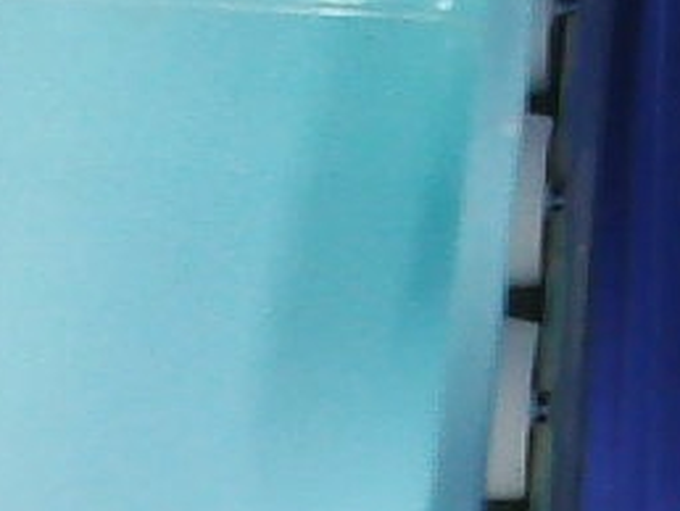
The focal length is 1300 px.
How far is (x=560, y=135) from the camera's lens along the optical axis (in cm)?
21.7

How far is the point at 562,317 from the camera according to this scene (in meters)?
0.214

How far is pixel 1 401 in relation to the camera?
212 millimetres

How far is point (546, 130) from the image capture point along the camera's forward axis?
8.50 inches

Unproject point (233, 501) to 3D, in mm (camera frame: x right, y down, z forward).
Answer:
(-17, 39, 208)

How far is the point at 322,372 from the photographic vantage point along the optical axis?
210mm

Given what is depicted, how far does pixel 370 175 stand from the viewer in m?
0.218

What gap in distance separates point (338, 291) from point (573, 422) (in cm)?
4.4

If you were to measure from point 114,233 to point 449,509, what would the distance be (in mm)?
109

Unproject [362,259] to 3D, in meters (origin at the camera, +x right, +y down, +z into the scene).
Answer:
(0.004, 0.001, 0.214)

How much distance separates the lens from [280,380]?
0.209 metres

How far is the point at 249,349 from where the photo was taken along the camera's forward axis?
0.690 feet

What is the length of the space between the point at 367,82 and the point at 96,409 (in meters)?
0.071

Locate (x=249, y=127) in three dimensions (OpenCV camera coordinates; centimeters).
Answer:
(-1.5, -2.2, 22.1)

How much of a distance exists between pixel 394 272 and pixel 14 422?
6.6 cm

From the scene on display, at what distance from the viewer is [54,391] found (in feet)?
0.693
